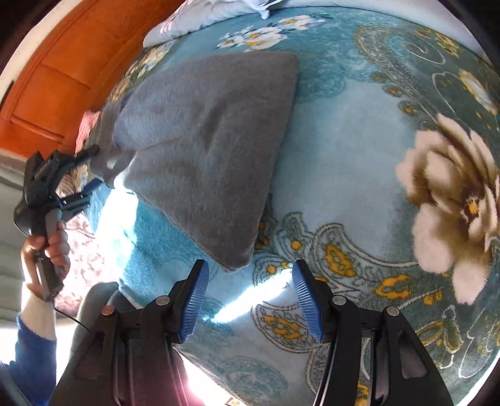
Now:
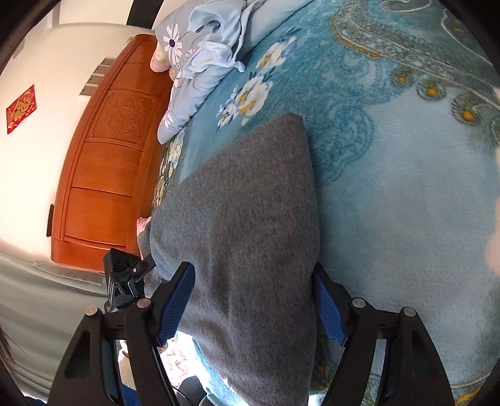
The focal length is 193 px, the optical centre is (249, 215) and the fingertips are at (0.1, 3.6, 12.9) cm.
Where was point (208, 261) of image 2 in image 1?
[202, 111]
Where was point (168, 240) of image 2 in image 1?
[156, 100]
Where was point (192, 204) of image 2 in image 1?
[195, 76]
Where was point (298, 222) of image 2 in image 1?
[279, 106]
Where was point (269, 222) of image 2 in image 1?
[261, 98]
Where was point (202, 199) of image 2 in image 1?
[207, 75]
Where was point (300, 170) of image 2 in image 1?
[290, 84]
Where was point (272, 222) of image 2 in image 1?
[262, 99]
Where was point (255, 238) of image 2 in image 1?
[249, 103]
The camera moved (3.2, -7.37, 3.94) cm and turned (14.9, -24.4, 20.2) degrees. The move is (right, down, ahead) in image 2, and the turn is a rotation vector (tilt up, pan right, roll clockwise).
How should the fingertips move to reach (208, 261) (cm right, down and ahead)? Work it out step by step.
Match in image 1: (202, 111)
Lens distortion: too large to triangulate
Estimated depth ≈ 13.6 cm
Right of the camera ≈ -3.0 cm
Down from the camera ≈ 3.4 cm
From the fingertips = (right, down, depth) - fingertips = (-3.0, 3.4, 13.6) - (0.1, 3.6, 12.9) = (-3.1, -0.2, 0.7) cm
Between the fingers? maybe
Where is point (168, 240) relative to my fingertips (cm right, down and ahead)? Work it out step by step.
Match in image 1: (156, 100)
Lens distortion: too large to triangulate
Estimated depth ≈ 18.5 cm
Right of the camera ≈ -8.3 cm
Down from the camera ≈ 2.6 cm
From the fingertips = (right, down, depth) - fingertips = (-8.3, 2.6, 18.5) - (0.1, 3.6, 12.9) = (-8.4, -1.0, 5.6) cm
Between the fingers? no
